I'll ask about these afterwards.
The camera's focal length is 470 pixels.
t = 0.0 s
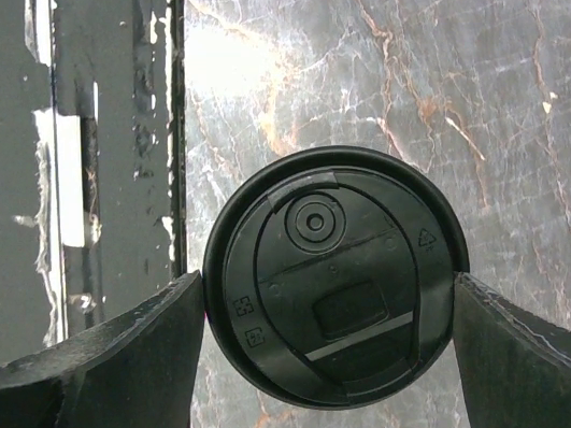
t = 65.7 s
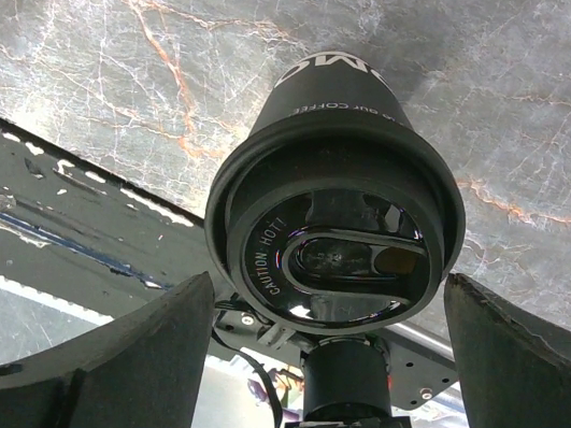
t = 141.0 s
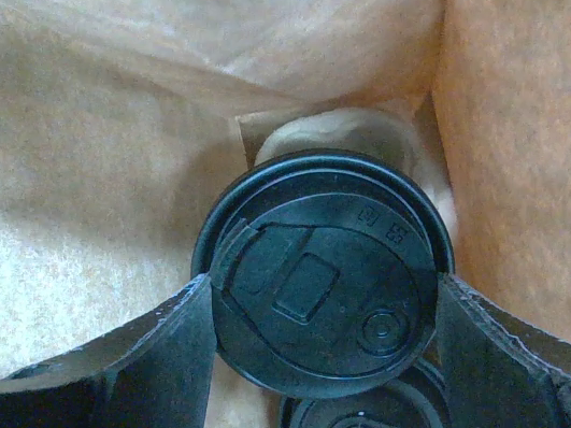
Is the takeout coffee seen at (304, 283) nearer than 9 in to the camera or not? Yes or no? yes
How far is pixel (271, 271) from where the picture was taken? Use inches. 5.6 in
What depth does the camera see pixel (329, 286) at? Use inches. 5.7 in
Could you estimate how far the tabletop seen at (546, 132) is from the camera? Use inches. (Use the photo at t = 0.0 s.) 10.4 in
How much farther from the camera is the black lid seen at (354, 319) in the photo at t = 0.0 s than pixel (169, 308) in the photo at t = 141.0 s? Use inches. 1.4 in
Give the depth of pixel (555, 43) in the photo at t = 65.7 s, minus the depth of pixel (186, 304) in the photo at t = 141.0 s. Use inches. 4.1 in
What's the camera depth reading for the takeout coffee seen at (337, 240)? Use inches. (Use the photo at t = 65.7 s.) 5.8 in
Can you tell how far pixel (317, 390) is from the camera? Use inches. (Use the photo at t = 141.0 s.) 5.9 in
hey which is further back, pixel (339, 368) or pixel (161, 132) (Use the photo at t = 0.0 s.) pixel (161, 132)
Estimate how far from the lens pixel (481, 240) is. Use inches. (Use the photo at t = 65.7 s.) 11.5 in
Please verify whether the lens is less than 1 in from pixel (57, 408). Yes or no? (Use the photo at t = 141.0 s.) no
